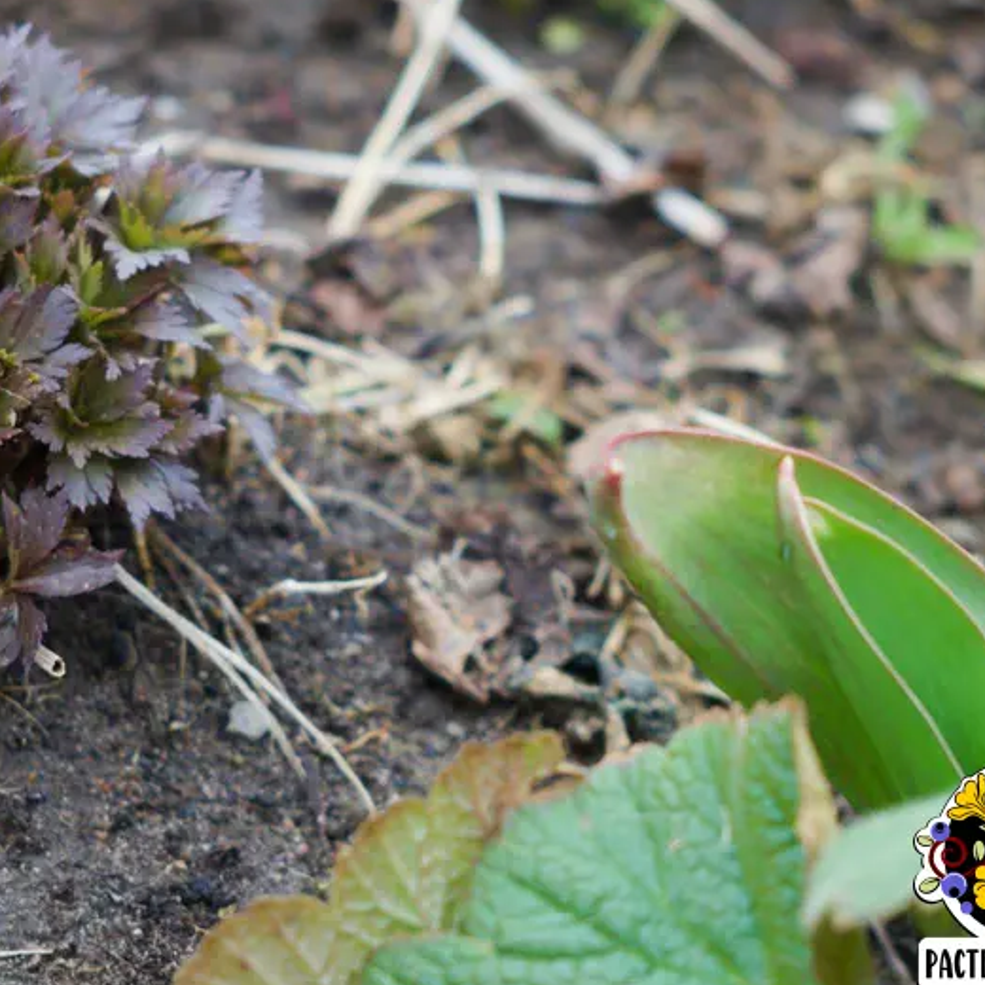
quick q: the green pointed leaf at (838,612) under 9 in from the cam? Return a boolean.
False
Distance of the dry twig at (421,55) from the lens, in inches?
27.5 in.
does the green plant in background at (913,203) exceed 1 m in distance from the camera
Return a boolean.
False
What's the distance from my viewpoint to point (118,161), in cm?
47.5 cm.
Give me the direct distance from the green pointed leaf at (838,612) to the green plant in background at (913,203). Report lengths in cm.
31.4 cm.
